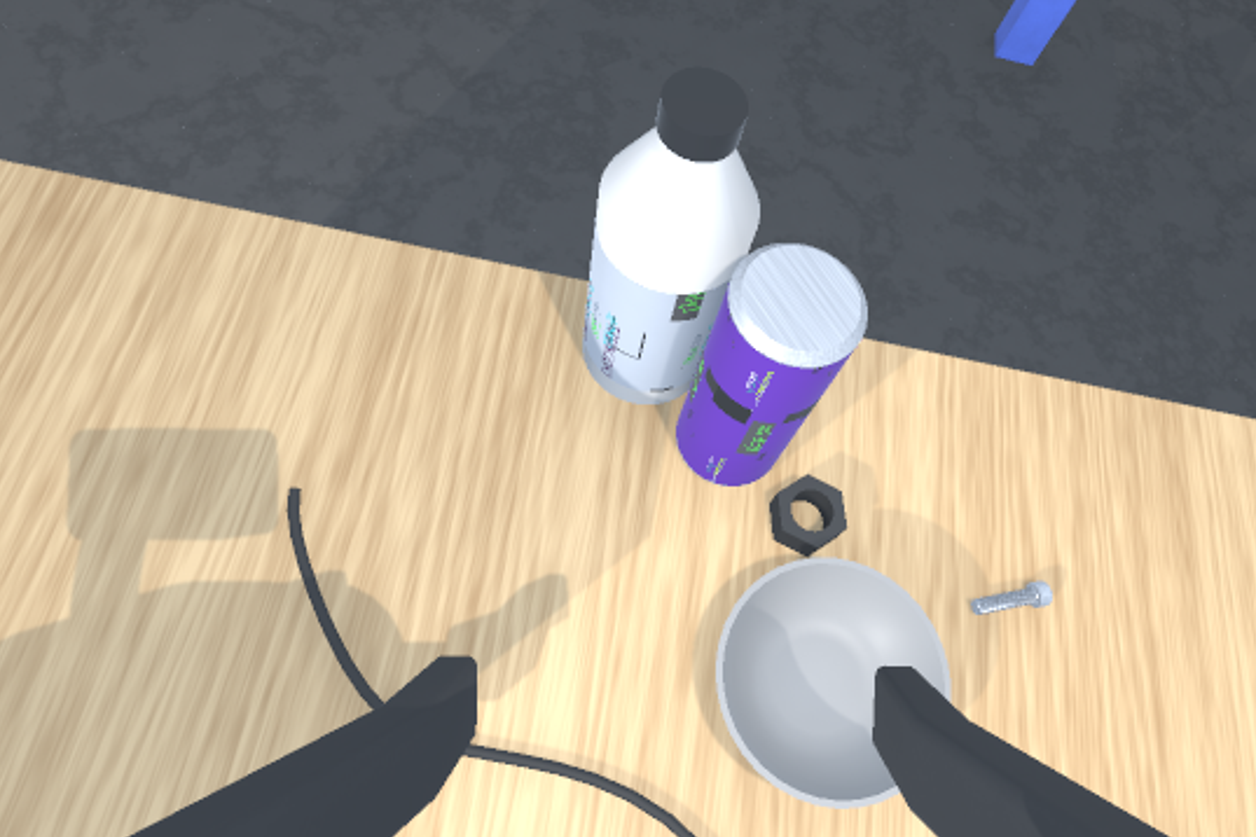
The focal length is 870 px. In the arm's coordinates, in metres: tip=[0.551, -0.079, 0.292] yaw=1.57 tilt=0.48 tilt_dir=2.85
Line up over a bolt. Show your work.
Bolt: pixel (1016, 599)
Spot straight below the gripper: (590, 765)
Error right in the picture ≈ 0.200 m
Error up in the picture ≈ 0.080 m
Picture right, in the arm's axes = (cos(yaw), sin(yaw)) = (cos(1.57), sin(1.57)) = (0.001, 1.000)
Picture up, in the arm's axes = (-sin(yaw), cos(yaw)) = (-1.000, 0.001)
Move = error right × picture right + error up × picture up = 0.200 × (0.001, 1.000) + 0.080 × (-1.000, 0.001) = (-0.080, 0.200) m
Target = tip + move = (0.551, -0.079) + (-0.080, 0.200) = (0.471, 0.121) m
Distance to move = √((-0.080)² + 0.200²) = 0.215 m
Lined up before moving (within 0.02 m)? 0.215 ≥ 0.02, so no
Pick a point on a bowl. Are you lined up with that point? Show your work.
Bowl: pixel (819, 676)
Spot straight below the gripper: (590, 765)
Error right in the picture ≈ 0.102 m
Error up in the picture ≈ 0.040 m
Picture right, in the arm's axes = (cos(yaw), sin(yaw)) = (cos(1.57), sin(1.57)) = (0.001, 1.000)
Picture up, in the arm's axes = (-sin(yaw), cos(yaw)) = (-1.000, 0.001)
Move = error right × picture right + error up × picture up = 0.102 × (0.001, 1.000) + 0.040 × (-1.000, 0.001) = (-0.040, 0.102) m
Target = tip + move = (0.551, -0.079) + (-0.040, 0.102) = (0.511, 0.023) m
Distance to move = √((-0.040)² + 0.102²) = 0.110 m
Lined up (within 0.02 m)? 0.110 ≥ 0.02, so no
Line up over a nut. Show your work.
Nut: pixel (822, 501)
Spot straight below the gripper: (590, 765)
Error right in the picture ≈ 0.105 m
Error up in the picture ≈ 0.123 m
Picture right, in the arm's axes = (cos(yaw), sin(yaw)) = (cos(1.57), sin(1.57)) = (0.001, 1.000)
Picture up, in the arm's axes = (-sin(yaw), cos(yaw)) = (-1.000, 0.001)
Move = error right × picture right + error up × picture up = 0.105 × (0.001, 1.000) + 0.123 × (-1.000, 0.001) = (-0.123, 0.105) m
Target = tip + move = (0.551, -0.079) + (-0.123, 0.105) = (0.428, 0.026) m
Distance to move = √((-0.123)² + 0.105²) = 0.162 m
Lined up before moving (within 0.02 m)? 0.162 ≥ 0.02, so no
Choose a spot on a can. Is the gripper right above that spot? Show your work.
Can: pixel (768, 361)
Spot straight below the gripper: (590, 765)
Error right in the picture ≈ 0.048 m
Error up in the picture ≈ 0.131 m
Picture right, in the arm's axes = (cos(yaw), sin(yaw)) = (cos(1.57), sin(1.57)) = (0.001, 1.000)
Picture up, in the arm's axes = (-sin(yaw), cos(yaw)) = (-1.000, 0.001)
Move = error right × picture right + error up × picture up = 0.048 × (0.001, 1.000) + 0.131 × (-1.000, 0.001) = (-0.131, 0.048) m
Target = tip + move = (0.551, -0.079) + (-0.131, 0.048) = (0.420, -0.031) m
Distance to move = √((-0.131)² + 0.048²) = 0.140 m
Lined up (within 0.02 m)? 0.140 ≥ 0.02, so no
